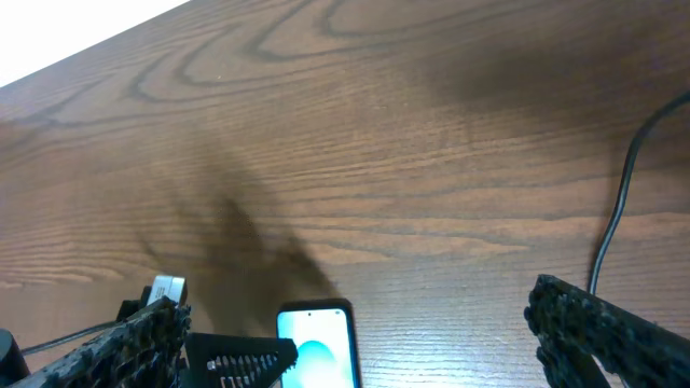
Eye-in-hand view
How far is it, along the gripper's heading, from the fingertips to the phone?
around 0.17 m

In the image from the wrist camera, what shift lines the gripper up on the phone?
left 0.02 m, then down 0.17 m

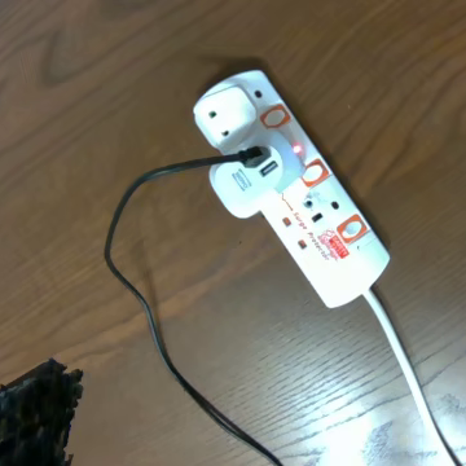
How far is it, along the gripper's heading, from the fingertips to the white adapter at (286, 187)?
around 0.23 m

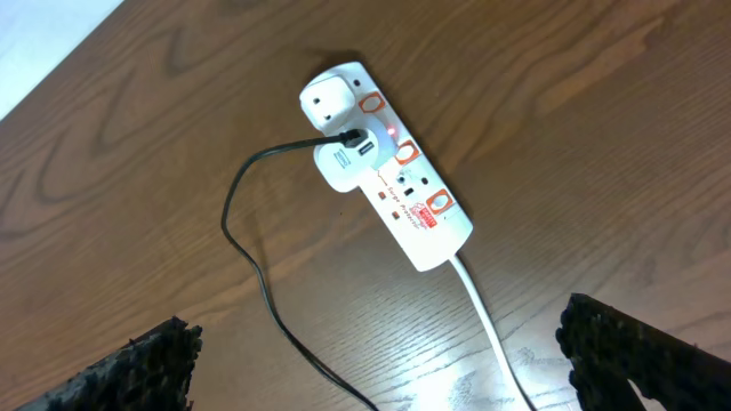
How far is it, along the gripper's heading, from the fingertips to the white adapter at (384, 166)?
around 0.25 m

